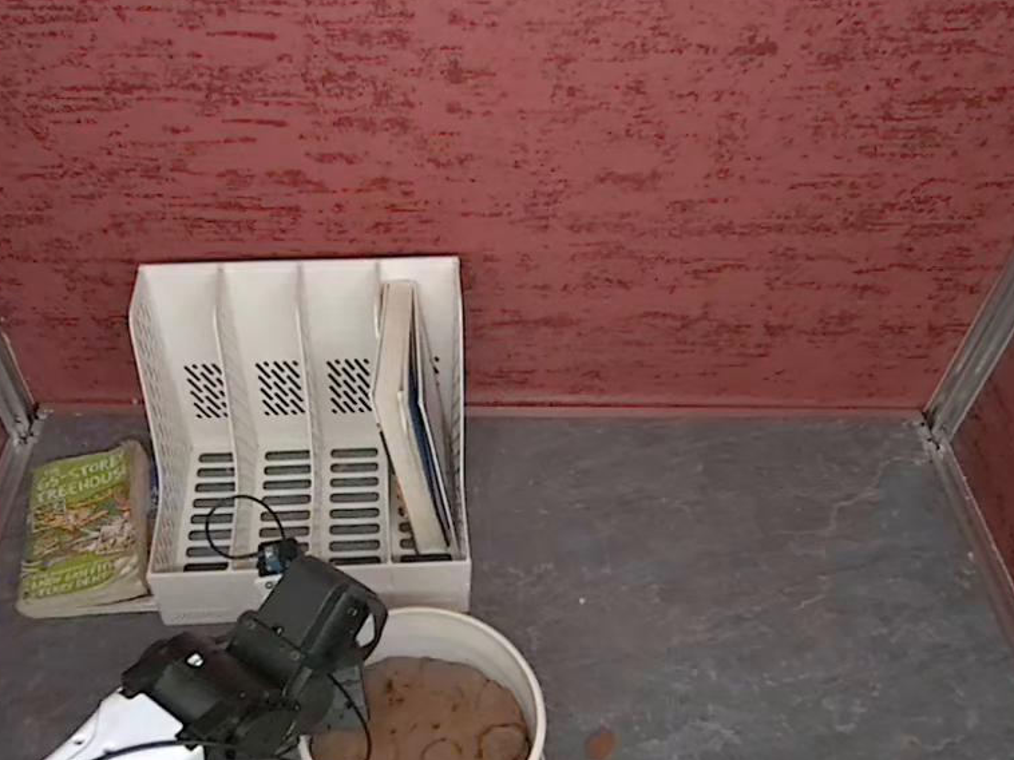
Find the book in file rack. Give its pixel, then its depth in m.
(418, 391), 0.906 m
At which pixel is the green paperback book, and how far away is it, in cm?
(83, 551), 104.8 cm
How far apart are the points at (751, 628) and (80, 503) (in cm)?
75.3
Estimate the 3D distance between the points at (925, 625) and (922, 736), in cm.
13.9
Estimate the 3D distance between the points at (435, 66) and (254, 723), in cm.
65.8
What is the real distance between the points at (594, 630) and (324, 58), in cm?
63.5
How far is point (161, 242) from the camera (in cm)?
107.4
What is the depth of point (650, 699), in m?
0.993
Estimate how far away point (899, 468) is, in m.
1.188
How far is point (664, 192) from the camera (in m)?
1.029
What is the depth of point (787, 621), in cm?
105.1
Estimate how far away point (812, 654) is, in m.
1.022
